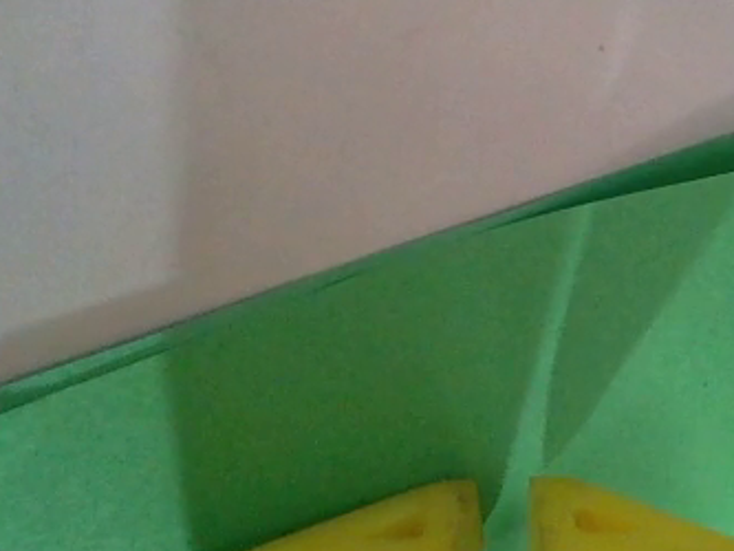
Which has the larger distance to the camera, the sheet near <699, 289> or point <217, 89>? sheet near <699, 289>
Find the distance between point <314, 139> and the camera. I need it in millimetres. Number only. 69
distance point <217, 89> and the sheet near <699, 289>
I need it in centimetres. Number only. 6.3
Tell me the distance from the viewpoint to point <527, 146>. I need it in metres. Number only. 0.079
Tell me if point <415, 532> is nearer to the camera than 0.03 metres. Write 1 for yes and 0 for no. 0
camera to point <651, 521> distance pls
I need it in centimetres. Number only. 7.8
